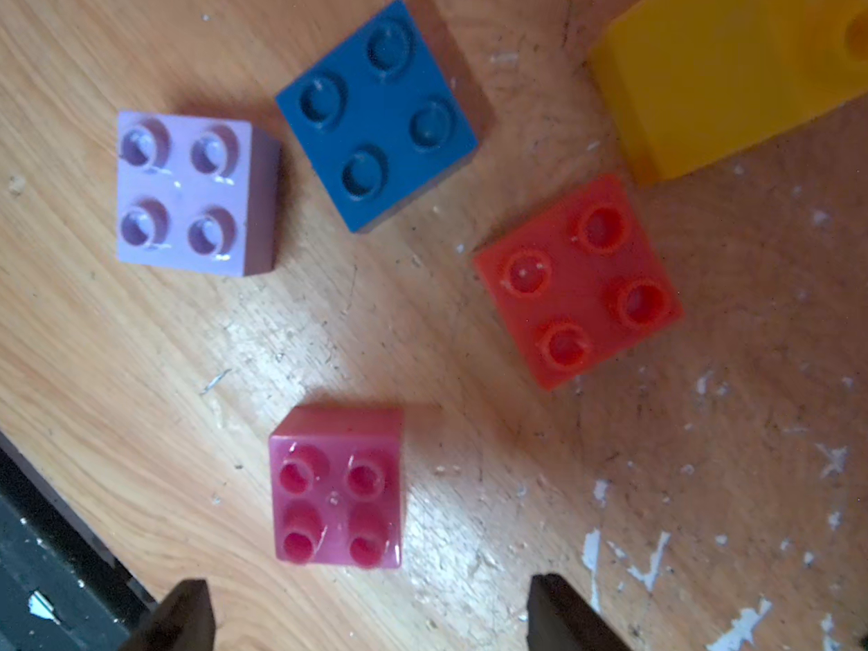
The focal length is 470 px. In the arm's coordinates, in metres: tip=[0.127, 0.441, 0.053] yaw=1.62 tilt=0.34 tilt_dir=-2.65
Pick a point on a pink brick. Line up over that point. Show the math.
Pink brick: pixel (336, 487)
Spot straight below the gripper: (381, 557)
Gap right in the image ≈ -0.010 m
Gap up in the image ≈ 0.016 m
Image right, in the arm's axes = (cos(yaw), sin(yaw)) = (cos(1.62), sin(1.62)) = (-0.049, 0.999)
Image up, in the arm's axes = (-sin(yaw), cos(yaw)) = (-0.999, -0.049)
Move = gap right * image right + gap up * image up = -0.010 * (-0.049, 0.999) + 0.016 * (-0.999, -0.049) = (-0.015, -0.011) m
New position = tip + move = (0.127, 0.441) + (-0.015, -0.011) = (0.112, 0.430) m
Distance to move = sqrt((-0.015)^2 + (-0.011)^2) = 0.019 m
Already lined up (within 0.02 m)? 0.019 < 0.02, so yes
